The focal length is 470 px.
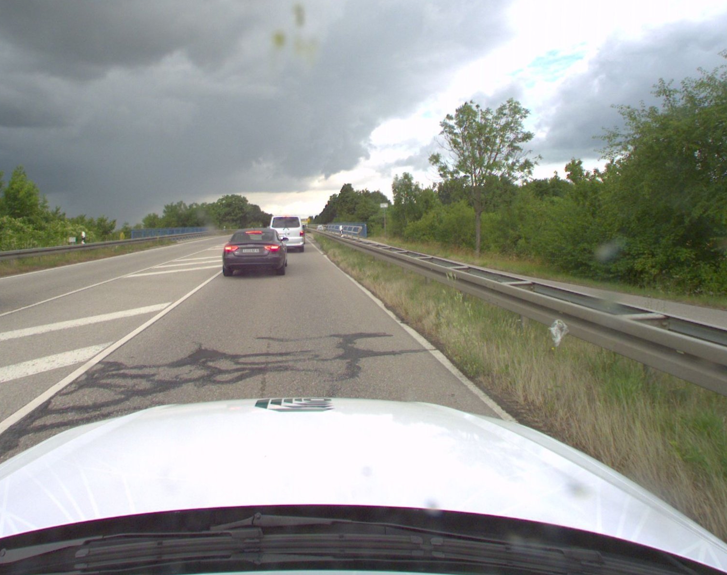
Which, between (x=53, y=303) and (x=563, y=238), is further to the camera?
(x=563, y=238)

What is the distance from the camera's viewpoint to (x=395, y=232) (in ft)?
107

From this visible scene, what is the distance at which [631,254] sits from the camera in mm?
12223

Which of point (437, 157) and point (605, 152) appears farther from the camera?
point (437, 157)

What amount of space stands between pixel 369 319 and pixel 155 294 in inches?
208

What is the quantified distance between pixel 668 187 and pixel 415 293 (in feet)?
19.8

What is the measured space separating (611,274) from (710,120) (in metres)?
4.16

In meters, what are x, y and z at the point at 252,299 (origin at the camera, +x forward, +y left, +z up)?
(9.17, 2.26, -0.25)

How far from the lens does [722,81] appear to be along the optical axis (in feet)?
30.3

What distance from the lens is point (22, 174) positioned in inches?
973

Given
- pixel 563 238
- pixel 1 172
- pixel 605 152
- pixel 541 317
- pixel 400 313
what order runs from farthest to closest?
pixel 1 172
pixel 563 238
pixel 605 152
pixel 400 313
pixel 541 317

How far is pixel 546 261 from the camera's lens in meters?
14.3

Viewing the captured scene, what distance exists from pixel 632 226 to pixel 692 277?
152cm

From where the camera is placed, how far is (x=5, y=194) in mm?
22473

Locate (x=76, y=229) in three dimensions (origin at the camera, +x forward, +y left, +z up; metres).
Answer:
(23.85, 16.23, 3.06)

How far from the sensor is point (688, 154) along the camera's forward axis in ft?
31.2

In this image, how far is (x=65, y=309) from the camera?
26.6 feet

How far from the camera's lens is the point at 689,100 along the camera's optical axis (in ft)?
29.9

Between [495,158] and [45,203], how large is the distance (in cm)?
2582

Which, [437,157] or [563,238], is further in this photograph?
[437,157]

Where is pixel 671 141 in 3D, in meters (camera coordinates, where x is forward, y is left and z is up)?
(9.09, -5.38, 2.64)

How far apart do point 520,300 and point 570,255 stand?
790cm

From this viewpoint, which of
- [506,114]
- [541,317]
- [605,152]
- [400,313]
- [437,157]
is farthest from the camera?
[437,157]
